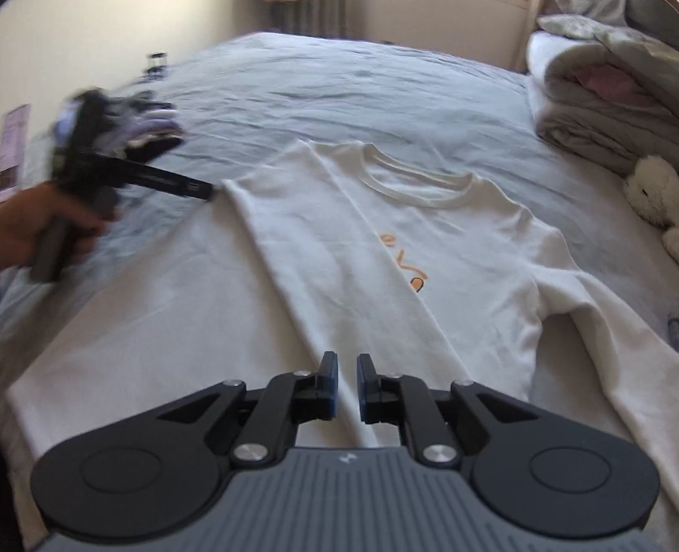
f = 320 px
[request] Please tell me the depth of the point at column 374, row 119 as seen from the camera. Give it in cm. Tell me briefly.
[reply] 49.7 cm from the camera.
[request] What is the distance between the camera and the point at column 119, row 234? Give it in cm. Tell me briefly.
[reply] Close to 30.3 cm.
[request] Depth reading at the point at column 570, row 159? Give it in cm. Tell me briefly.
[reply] It's roughly 45.1 cm from the lens.
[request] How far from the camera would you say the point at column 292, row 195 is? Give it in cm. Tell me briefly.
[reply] That's 32.4 cm.
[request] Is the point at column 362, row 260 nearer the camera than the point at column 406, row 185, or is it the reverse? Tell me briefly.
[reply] That would be the point at column 362, row 260.
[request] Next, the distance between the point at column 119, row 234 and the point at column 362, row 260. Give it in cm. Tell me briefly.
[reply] ~27.4 cm
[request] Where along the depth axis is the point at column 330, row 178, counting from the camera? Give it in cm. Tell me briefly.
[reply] It's roughly 34.7 cm from the lens.
